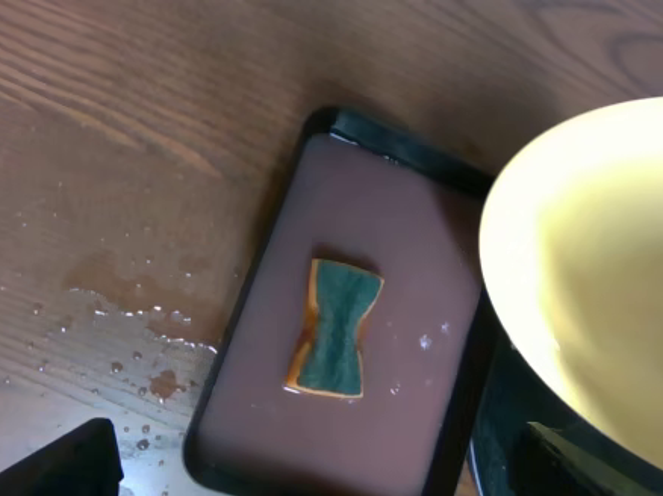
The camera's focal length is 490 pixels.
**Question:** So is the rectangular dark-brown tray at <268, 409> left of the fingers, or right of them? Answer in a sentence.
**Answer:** I'm going with left.

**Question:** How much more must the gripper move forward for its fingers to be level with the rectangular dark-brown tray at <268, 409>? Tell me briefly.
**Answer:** 203 mm along the approach axis.

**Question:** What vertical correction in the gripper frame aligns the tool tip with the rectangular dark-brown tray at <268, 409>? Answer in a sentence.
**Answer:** Move 171 mm down.

